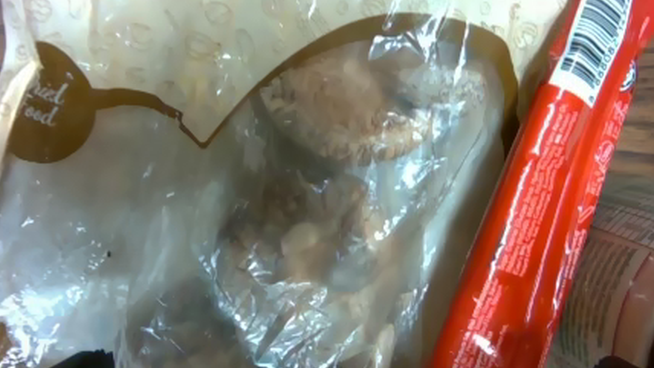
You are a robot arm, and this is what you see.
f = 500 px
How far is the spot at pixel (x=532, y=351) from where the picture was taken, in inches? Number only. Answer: 4.4
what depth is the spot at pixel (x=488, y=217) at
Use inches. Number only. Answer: 4.4
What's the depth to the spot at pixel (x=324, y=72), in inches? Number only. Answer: 4.1
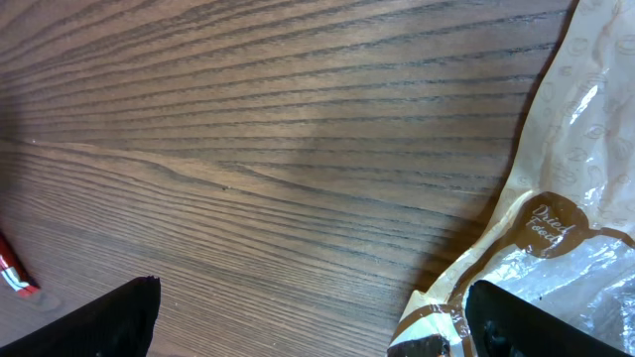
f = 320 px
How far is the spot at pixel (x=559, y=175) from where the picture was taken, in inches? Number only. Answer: 4.0
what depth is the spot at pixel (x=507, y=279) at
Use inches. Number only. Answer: 4.8
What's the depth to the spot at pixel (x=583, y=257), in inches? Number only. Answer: 4.1
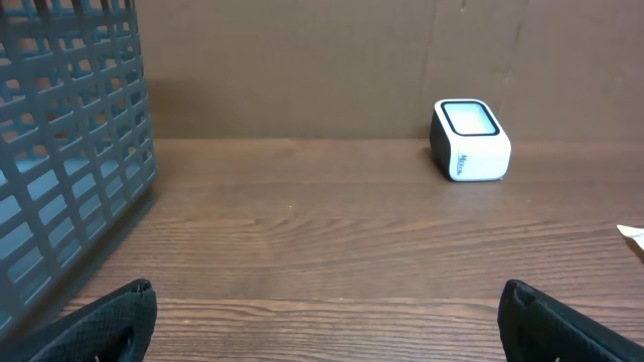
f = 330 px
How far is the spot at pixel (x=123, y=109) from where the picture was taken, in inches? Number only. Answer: 13.2
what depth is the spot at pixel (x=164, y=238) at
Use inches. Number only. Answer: 14.6
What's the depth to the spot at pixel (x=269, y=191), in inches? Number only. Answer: 18.0
